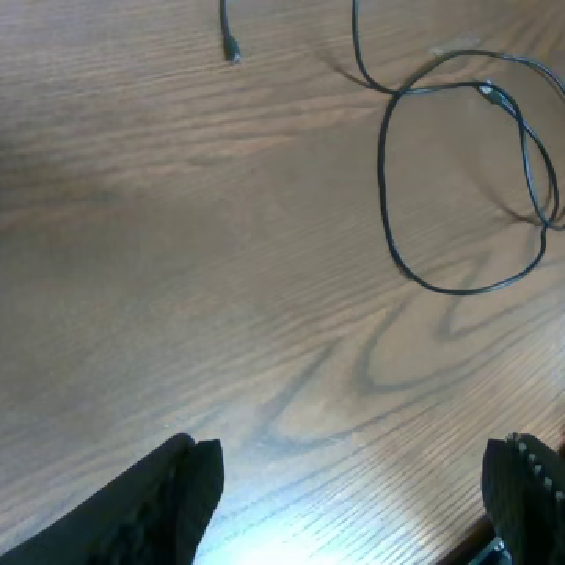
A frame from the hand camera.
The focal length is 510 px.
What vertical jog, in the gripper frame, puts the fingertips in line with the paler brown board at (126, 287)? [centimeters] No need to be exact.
10 cm down
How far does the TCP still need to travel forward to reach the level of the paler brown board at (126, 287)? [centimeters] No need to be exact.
27 cm
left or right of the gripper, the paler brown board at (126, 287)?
left
